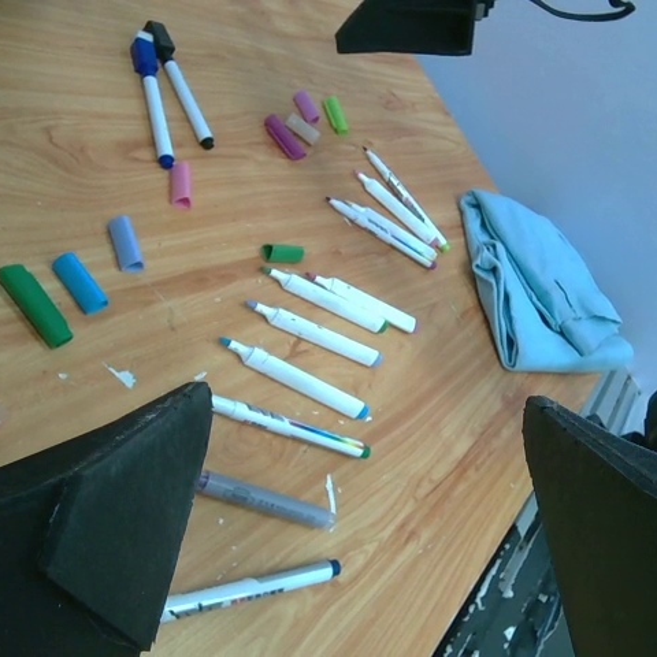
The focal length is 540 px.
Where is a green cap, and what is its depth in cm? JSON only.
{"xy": [25, 290], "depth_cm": 24.1}
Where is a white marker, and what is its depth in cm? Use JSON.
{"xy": [253, 356], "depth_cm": 31.7}
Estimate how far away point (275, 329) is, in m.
0.350
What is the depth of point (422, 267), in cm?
51.7
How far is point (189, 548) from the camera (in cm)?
25.0
